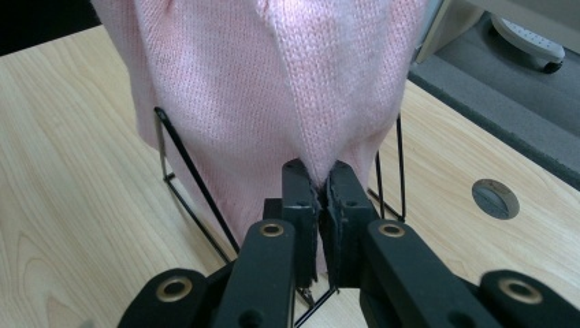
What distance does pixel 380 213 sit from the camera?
0.30 meters

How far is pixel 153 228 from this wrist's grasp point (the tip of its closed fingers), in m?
0.22

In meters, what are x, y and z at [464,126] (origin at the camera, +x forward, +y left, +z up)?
(0.378, -0.224, 0.048)

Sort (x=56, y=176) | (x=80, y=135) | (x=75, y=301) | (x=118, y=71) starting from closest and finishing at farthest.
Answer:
(x=75, y=301) → (x=56, y=176) → (x=80, y=135) → (x=118, y=71)

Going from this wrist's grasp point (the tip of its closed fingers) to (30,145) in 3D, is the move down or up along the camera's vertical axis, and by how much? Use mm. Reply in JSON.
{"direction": "up", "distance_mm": 26}

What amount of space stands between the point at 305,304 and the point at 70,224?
22.8cm

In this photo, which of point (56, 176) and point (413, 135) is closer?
point (56, 176)

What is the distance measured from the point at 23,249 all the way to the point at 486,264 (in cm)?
42.0

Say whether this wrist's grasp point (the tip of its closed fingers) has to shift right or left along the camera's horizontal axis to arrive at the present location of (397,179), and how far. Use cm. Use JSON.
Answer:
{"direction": "right", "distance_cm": 10.9}

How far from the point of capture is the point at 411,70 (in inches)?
53.32

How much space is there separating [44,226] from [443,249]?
376 mm

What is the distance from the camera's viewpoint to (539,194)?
326mm

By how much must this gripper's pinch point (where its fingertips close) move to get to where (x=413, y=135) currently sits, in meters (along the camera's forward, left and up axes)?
(0.251, -0.144, 0.041)

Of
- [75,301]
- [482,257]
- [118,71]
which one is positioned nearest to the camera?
[75,301]

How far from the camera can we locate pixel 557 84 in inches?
53.03

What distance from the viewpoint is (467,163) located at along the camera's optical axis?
344 mm

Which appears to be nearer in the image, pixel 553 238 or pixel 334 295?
pixel 334 295

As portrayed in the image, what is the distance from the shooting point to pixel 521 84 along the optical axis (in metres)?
1.34

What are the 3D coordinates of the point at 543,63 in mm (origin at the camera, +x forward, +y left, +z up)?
(1425, -1228, 485)

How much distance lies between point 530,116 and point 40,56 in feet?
5.14

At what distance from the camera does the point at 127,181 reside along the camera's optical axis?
12.00 inches

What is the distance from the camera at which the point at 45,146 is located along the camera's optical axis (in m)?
0.32

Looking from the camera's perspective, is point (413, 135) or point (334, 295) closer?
point (334, 295)

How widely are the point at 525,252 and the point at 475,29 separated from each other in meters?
1.69

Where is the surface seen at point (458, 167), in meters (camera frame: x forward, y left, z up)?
(0.340, -0.195, -0.004)

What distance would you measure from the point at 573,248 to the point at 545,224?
2.9cm

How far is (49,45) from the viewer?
0.42m
